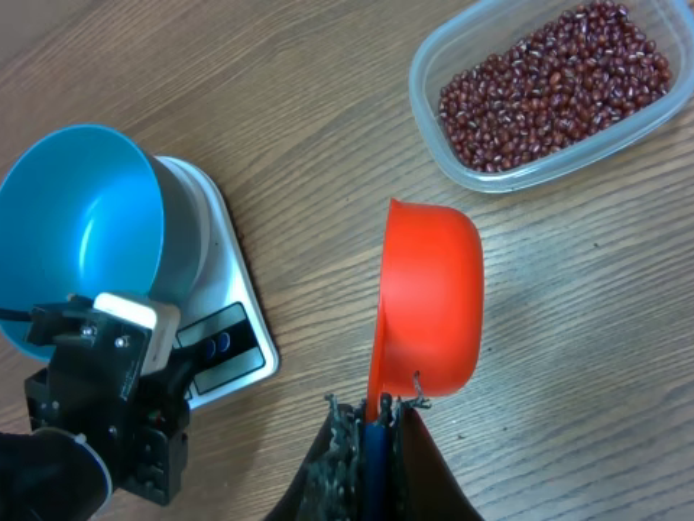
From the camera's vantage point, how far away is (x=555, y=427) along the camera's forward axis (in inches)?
11.92

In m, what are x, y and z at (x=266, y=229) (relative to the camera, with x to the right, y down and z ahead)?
(-0.067, -0.026, 0.405)

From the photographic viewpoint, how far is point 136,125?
474mm

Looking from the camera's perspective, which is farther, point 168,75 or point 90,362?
point 168,75

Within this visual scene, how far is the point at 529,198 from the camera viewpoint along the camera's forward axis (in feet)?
1.075

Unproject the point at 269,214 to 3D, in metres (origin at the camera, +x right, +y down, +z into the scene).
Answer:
(-0.064, -0.039, 0.406)

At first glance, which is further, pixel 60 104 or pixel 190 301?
pixel 60 104

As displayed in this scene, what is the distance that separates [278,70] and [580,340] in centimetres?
33.3

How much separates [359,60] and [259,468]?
343mm

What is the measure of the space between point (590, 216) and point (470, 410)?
15.9cm

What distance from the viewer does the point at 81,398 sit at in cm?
27.9

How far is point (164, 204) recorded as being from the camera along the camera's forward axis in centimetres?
31.6

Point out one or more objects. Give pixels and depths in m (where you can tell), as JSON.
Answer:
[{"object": "scoop", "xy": [431, 307]}, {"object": "tub", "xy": [681, 60], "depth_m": 0.247}, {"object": "beans", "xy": [554, 87], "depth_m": 0.287}, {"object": "scale", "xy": [230, 343], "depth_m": 0.381}, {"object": "bowl", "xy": [71, 239], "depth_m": 0.411}]

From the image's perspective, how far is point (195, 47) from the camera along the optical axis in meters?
0.460

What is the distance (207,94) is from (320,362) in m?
0.268

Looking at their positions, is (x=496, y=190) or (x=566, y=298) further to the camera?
(x=566, y=298)

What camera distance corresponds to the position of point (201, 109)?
0.448m

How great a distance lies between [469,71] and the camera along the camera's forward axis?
12.73 inches
